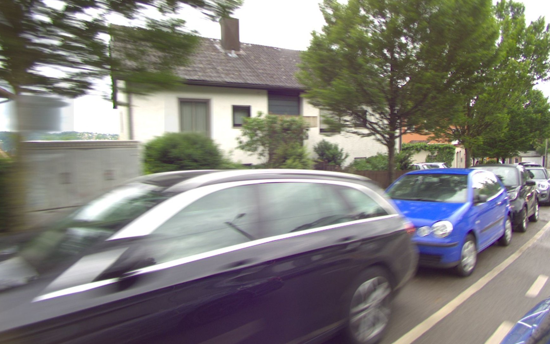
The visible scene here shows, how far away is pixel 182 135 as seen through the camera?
8667 mm

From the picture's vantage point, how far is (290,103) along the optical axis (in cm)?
1628

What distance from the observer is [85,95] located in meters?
4.38

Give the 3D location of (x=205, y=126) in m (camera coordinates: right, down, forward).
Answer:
(-3.07, -1.96, 13.99)

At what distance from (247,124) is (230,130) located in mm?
4086

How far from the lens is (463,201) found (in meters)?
4.65

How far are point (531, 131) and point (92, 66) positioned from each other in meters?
37.0

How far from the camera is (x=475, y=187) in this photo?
5038mm

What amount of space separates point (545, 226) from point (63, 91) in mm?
10491

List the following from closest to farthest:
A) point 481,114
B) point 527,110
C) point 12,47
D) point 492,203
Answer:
1. point 12,47
2. point 492,203
3. point 481,114
4. point 527,110

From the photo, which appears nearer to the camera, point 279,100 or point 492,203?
point 492,203

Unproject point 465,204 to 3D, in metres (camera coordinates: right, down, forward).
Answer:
(2.76, 0.45, 4.58)

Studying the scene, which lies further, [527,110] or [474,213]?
[527,110]

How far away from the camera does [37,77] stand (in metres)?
3.81

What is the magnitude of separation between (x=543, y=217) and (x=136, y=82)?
10986 mm

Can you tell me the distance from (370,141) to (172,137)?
1314 centimetres

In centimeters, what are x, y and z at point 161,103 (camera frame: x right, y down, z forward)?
(-472, -273, 1309)

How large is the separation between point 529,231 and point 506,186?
175cm

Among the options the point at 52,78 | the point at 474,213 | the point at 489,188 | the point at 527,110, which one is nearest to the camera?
the point at 52,78

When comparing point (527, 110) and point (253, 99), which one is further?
point (527, 110)

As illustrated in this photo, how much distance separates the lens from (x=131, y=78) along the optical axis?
3840 mm

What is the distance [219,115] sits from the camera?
46.8 feet

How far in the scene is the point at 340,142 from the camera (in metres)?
17.6
